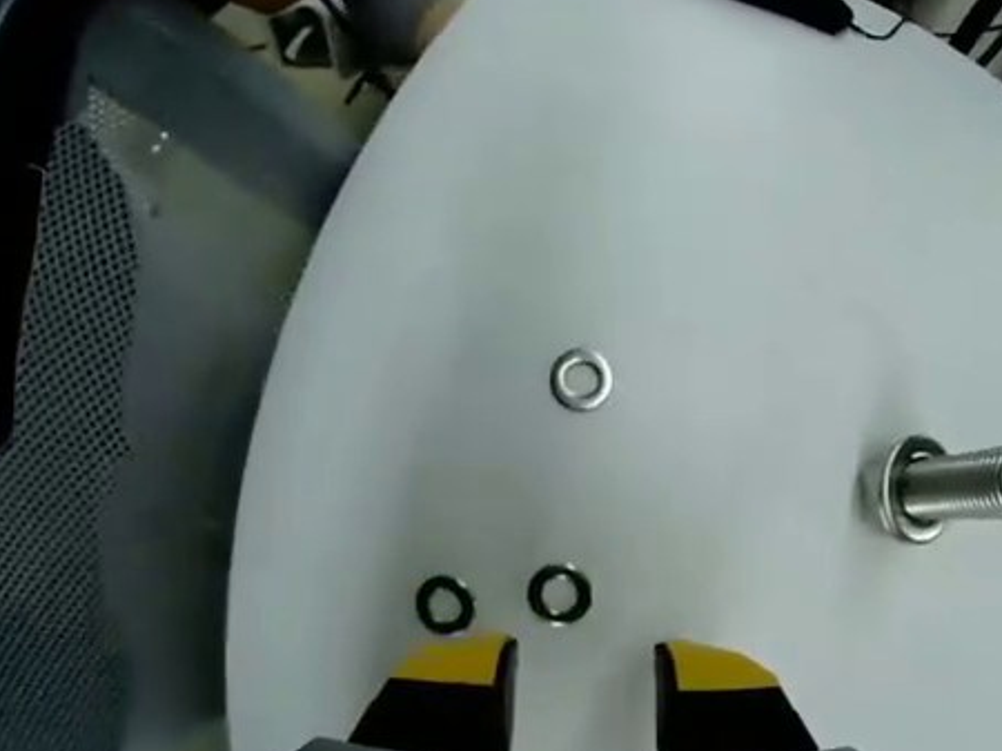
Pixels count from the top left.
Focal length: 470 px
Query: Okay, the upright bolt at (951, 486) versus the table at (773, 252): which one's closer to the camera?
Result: The upright bolt.
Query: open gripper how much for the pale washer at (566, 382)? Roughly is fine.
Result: ~2 centimetres.
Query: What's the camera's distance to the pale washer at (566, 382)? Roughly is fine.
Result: ~15 centimetres.
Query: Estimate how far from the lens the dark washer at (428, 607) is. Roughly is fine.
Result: ~14 centimetres.
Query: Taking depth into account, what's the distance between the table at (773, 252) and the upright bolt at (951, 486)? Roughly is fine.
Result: ~10 centimetres.
